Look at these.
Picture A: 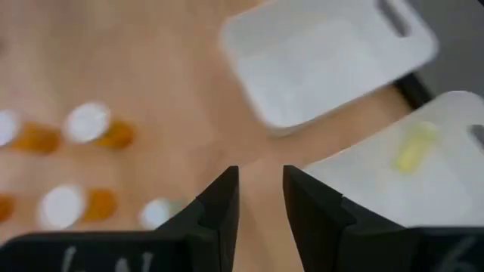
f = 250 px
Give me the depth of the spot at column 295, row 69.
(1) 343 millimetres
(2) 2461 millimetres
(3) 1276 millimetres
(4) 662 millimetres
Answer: (1) 343 millimetres
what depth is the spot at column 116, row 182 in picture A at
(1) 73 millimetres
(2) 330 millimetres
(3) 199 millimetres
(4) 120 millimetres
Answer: (2) 330 millimetres
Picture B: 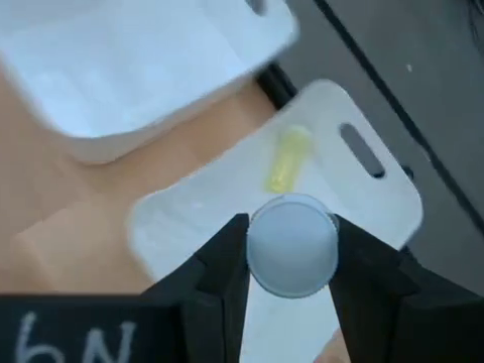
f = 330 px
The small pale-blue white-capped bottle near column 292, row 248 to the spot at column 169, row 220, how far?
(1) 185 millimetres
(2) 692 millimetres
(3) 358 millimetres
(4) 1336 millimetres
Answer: (1) 185 millimetres
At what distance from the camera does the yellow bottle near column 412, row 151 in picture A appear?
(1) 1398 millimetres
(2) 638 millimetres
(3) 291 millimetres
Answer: (3) 291 millimetres
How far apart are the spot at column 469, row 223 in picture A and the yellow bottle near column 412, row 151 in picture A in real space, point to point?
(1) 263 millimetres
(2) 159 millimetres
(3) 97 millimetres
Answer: (3) 97 millimetres
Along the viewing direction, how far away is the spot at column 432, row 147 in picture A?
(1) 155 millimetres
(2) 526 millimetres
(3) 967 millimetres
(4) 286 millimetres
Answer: (4) 286 millimetres
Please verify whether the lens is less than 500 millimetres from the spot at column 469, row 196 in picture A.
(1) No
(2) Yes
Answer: (2) Yes
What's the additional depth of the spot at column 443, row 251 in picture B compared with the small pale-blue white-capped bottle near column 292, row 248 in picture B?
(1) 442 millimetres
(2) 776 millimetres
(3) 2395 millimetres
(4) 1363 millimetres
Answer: (4) 1363 millimetres
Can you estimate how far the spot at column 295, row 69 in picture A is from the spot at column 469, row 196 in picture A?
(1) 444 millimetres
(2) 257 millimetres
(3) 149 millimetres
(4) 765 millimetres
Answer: (2) 257 millimetres
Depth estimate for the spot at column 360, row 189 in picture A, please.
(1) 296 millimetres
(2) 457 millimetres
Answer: (1) 296 millimetres
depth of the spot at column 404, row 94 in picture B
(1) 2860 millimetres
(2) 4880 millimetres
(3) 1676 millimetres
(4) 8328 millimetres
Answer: (3) 1676 millimetres
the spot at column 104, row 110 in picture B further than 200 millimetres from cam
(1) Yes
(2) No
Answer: (1) Yes
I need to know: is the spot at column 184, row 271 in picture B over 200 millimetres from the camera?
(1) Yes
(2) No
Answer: (2) No
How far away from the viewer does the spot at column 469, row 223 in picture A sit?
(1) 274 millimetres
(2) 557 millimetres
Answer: (1) 274 millimetres
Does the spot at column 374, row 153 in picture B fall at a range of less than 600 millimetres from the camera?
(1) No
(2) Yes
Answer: (2) Yes
